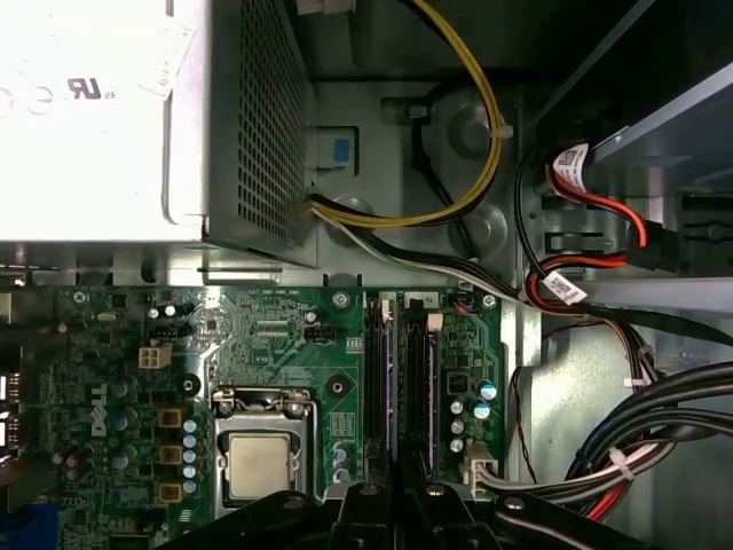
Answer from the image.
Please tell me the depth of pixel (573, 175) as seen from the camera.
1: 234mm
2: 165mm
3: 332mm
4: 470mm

2

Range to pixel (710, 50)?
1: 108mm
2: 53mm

1

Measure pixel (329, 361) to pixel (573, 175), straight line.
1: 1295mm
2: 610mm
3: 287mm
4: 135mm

4

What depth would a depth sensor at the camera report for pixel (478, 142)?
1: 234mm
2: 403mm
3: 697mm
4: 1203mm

1

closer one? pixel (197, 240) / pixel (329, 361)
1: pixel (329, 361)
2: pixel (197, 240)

2

